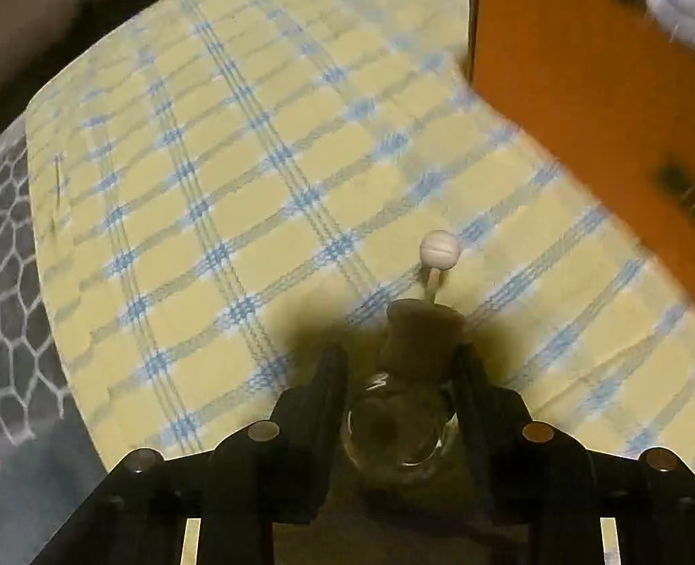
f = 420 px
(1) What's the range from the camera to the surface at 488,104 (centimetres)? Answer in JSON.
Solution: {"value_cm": 18.7}
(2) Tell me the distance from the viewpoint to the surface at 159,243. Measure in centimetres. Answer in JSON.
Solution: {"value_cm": 19.3}
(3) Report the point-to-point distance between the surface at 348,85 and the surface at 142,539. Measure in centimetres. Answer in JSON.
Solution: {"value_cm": 21.5}
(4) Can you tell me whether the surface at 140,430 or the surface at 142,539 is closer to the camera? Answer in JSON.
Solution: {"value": "surface at 142,539"}
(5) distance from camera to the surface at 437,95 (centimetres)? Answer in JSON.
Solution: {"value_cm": 19.4}
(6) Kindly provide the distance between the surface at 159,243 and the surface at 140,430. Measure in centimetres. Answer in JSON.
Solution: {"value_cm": 9.0}
